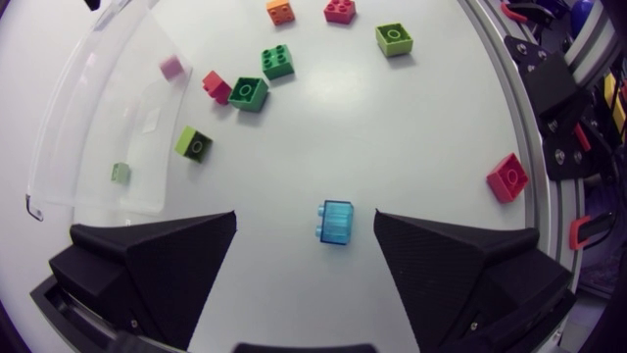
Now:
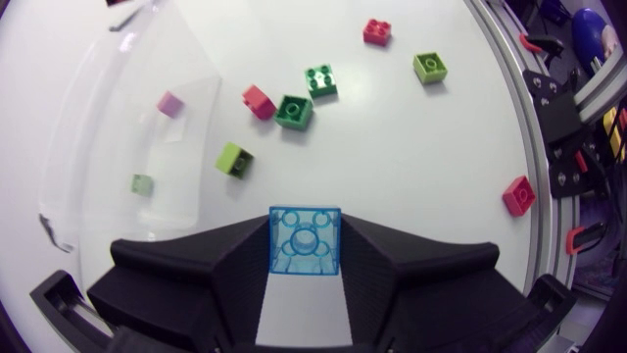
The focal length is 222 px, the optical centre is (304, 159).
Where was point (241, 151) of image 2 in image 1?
[197, 134]
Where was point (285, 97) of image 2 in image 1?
[240, 79]
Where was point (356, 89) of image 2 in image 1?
[315, 68]
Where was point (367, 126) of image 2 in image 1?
[323, 102]
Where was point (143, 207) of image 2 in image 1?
[121, 194]
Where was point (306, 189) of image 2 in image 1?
[257, 170]
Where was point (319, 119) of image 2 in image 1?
[276, 99]
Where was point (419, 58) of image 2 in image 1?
[380, 29]
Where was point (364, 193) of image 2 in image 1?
[317, 173]
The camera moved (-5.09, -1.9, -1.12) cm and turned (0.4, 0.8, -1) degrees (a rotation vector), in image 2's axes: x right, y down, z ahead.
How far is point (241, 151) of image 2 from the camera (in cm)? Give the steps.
In image 1: (197, 134)
Lens distortion: too large to triangulate
Depth ≈ 22.5 cm
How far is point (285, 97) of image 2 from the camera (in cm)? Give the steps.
In image 1: (240, 79)
Lens distortion: too large to triangulate
Depth ≈ 23.9 cm
